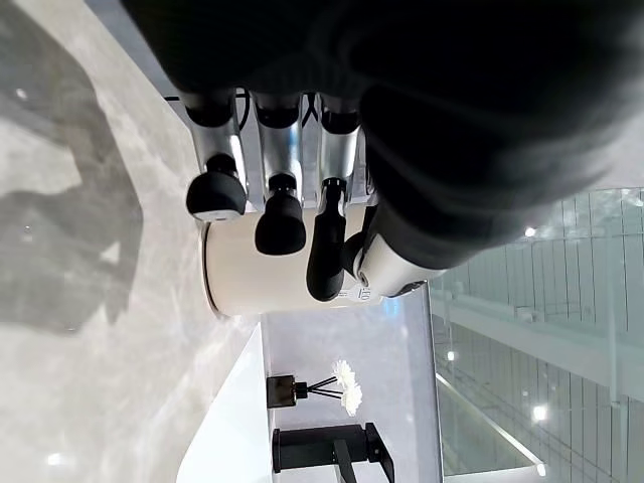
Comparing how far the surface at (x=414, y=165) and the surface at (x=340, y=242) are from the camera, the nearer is the surface at (x=414, y=165).
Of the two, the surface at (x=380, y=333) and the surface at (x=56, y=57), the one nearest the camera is the surface at (x=56, y=57).
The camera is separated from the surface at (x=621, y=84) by forty millimetres.
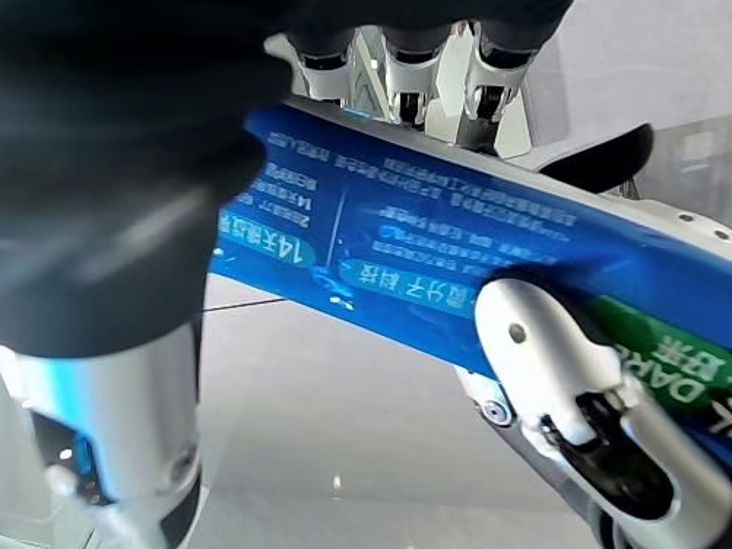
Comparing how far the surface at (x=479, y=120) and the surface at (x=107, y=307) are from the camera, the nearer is the surface at (x=107, y=307).
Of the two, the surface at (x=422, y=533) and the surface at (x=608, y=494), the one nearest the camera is the surface at (x=608, y=494).
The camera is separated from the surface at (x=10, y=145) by fifty millimetres.
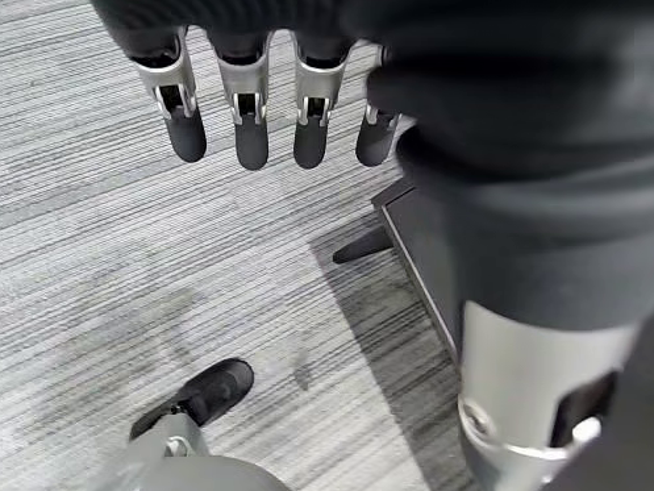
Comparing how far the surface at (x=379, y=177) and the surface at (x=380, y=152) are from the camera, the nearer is the surface at (x=380, y=152).
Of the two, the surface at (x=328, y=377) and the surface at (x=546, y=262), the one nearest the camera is the surface at (x=546, y=262).
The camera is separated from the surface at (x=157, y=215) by six hundred one millimetres.
